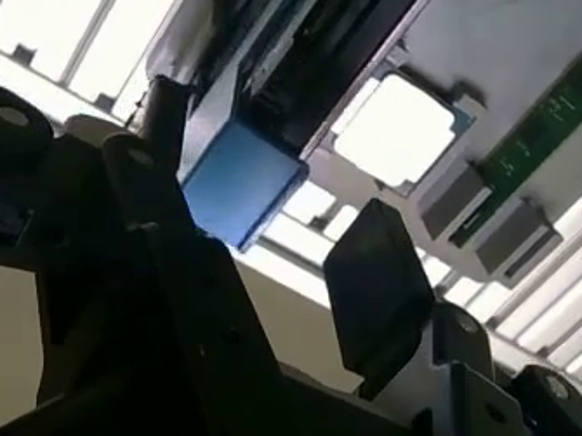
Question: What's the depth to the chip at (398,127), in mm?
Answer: The chip at (398,127) sits about 296 mm away.

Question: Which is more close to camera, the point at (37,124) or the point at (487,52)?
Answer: The point at (37,124) is closest.

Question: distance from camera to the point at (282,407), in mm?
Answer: I'd estimate 77 mm.

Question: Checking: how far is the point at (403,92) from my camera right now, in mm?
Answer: Maybe 289 mm.

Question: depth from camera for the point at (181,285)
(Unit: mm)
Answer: Estimated at 86 mm.

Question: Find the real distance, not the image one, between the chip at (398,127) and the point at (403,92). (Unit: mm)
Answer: 15 mm

